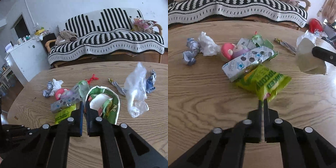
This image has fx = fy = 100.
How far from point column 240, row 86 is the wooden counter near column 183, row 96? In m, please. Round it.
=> 0.13
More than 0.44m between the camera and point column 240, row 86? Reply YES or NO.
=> NO.
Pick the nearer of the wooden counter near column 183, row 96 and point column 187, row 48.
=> wooden counter near column 183, row 96
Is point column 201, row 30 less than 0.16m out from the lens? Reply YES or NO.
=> NO.
